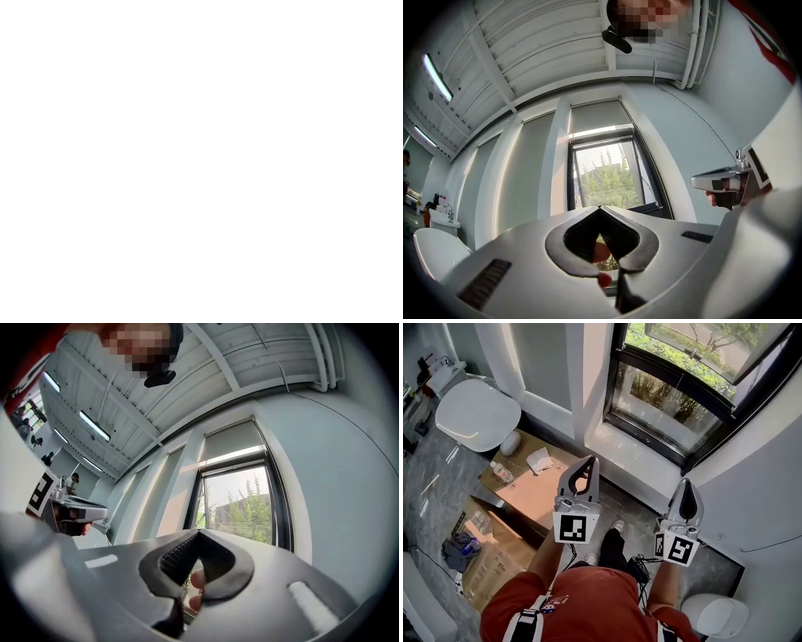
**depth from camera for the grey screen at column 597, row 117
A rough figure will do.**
I'd say 42 inches.

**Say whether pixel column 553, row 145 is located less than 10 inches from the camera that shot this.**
no

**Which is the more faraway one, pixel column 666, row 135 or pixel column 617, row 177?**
Pixel column 617, row 177 sits farther back.

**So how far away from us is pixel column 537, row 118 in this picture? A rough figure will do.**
Its depth is about 48 inches.

